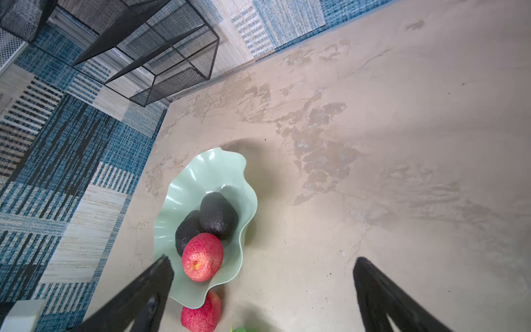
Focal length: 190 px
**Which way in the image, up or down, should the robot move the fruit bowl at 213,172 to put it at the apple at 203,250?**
Down

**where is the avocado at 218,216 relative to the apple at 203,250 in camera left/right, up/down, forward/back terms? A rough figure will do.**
0.01 meters right, 0.03 meters up, 0.04 meters forward

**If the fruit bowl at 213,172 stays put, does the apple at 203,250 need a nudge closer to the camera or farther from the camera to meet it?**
Farther

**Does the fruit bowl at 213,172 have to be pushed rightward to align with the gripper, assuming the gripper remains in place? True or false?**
True

